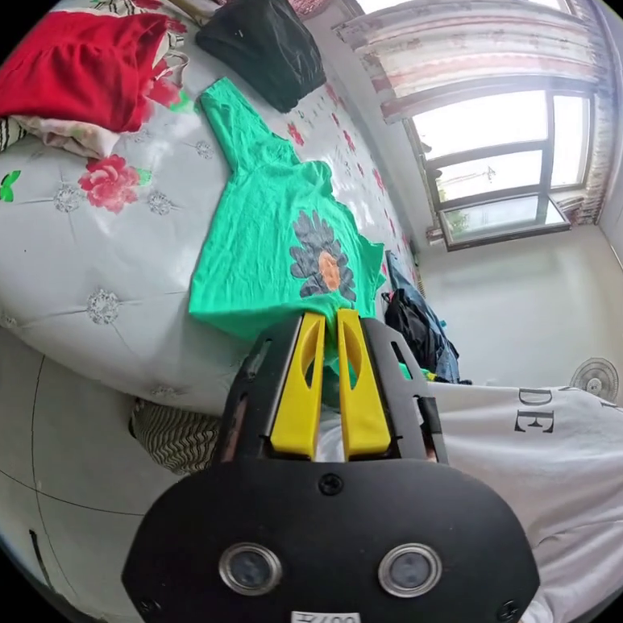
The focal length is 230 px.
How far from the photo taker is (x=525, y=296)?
4.843ft

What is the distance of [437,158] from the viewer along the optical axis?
150.9 centimetres

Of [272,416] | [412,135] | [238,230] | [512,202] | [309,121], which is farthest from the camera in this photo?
[512,202]

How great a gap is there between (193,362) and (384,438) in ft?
0.68

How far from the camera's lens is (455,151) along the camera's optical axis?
140.6 cm

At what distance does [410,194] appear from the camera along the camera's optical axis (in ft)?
5.59

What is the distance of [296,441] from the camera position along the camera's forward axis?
0.204 ft

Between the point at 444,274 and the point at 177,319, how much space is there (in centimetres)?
235.2

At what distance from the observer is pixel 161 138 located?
19.4 cm

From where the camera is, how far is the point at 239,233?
29.0 centimetres

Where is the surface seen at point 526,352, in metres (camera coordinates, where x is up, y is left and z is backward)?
(-0.370, -1.849, -1.377)

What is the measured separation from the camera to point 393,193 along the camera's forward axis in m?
1.65

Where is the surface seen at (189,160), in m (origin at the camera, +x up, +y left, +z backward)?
(0.190, 0.161, -0.231)

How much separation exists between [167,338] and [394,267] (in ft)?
3.42

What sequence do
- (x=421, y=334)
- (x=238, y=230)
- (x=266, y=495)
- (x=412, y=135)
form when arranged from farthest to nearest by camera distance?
1. (x=412, y=135)
2. (x=421, y=334)
3. (x=238, y=230)
4. (x=266, y=495)

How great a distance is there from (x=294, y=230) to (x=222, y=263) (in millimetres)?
184

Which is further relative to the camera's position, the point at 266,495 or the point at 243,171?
the point at 243,171

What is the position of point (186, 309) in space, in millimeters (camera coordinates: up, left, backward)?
(2, 128, -213)

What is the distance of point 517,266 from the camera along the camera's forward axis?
1.56m

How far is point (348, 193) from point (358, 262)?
0.30 meters

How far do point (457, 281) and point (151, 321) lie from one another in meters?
2.35

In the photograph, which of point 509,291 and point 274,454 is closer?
point 274,454

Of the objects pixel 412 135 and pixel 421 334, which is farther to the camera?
pixel 412 135
